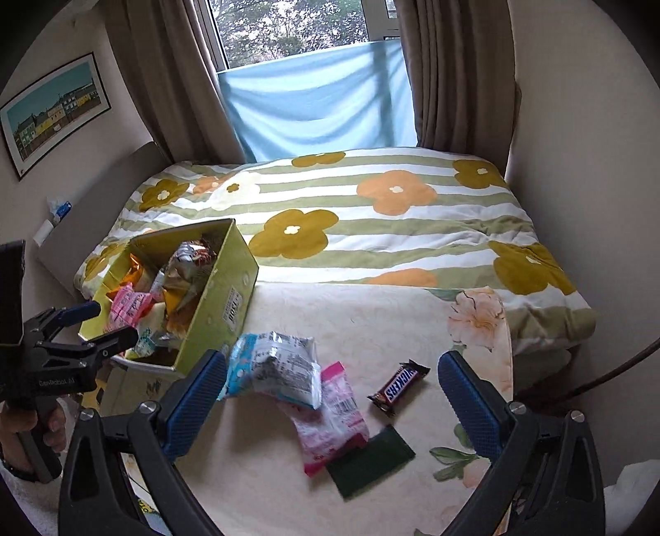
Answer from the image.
Locate a blue-and-silver packet and estimate the distance from the camera (centimeters). Not visible? Then just say "absent".
(276, 363), 27 cm

Can you see the table?
Yep.

Point to a pink packet, then give the depth in centimeters. Not visible? Then just say "absent".
(334, 417), 26 cm

What distance separates the point at (201, 306) from the camera? Round it.
28 cm.

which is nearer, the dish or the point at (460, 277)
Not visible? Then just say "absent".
absent

Where in the image do you see a yellow-green box, and how far from the camera (in centimeters)? Not visible? Then just say "absent".
(222, 297), 33 cm

So how far away from us is the point at (394, 151) in this picture? Round it.
104 cm.

